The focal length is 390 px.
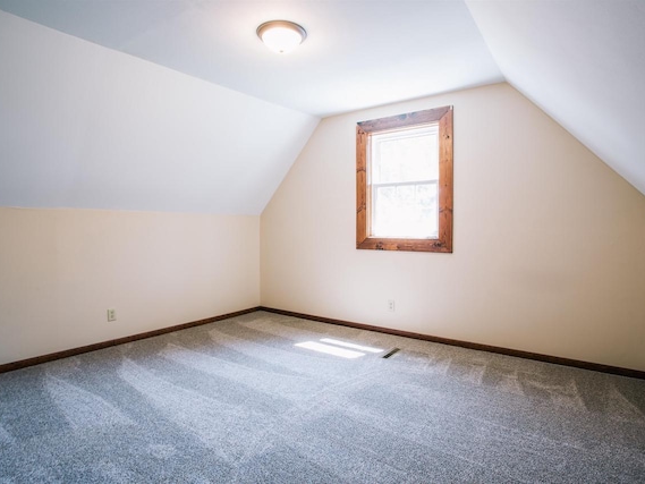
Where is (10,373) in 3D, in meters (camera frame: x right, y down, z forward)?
(-2.36, 0.99, 2.96)

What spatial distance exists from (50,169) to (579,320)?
4270 millimetres

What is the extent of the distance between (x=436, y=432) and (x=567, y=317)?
5.46ft

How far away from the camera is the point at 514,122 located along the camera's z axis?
3.22 meters

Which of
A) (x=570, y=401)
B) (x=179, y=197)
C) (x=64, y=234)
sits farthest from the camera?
(x=179, y=197)

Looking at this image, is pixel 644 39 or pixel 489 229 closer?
pixel 644 39

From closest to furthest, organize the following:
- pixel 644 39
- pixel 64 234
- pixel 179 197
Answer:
pixel 644 39 → pixel 64 234 → pixel 179 197

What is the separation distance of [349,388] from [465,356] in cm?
119

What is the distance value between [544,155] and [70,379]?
158 inches

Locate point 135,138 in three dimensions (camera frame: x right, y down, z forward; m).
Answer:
(-1.55, -0.86, 3.23)

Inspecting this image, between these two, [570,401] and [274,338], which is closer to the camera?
[570,401]

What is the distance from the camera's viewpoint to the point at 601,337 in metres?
2.91

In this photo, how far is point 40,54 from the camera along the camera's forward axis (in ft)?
7.83

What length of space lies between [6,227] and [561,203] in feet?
14.3

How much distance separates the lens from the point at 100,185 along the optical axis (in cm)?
338

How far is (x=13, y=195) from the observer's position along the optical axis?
118 inches

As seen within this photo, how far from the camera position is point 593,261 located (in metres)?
2.92

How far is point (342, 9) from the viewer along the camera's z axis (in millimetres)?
2112

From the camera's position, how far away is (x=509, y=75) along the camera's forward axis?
2891 millimetres

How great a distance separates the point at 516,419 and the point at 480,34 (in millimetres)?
2345

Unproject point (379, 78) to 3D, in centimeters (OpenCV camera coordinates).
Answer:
(47, -133, 315)

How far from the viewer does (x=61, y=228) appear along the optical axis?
131 inches

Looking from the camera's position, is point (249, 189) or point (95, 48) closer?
point (95, 48)
